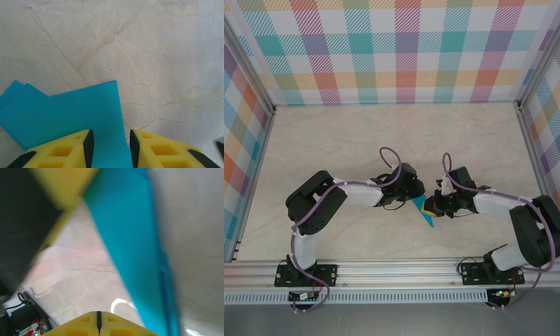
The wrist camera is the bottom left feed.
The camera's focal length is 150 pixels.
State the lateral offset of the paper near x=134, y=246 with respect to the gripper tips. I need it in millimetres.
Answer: 22 to the right
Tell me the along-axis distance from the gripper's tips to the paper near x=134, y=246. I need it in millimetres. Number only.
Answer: 23
